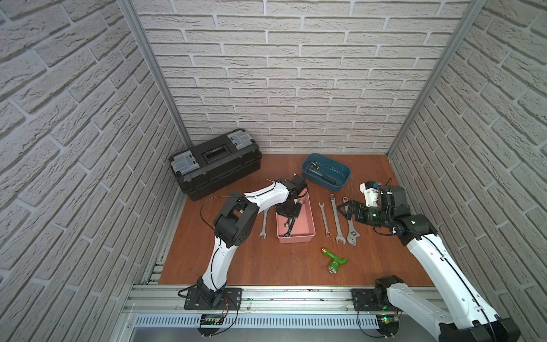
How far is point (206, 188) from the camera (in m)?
0.952
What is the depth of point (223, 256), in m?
0.583
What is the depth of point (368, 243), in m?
0.894
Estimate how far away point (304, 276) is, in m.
0.813
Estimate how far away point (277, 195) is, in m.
0.659
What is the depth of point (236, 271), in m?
0.821
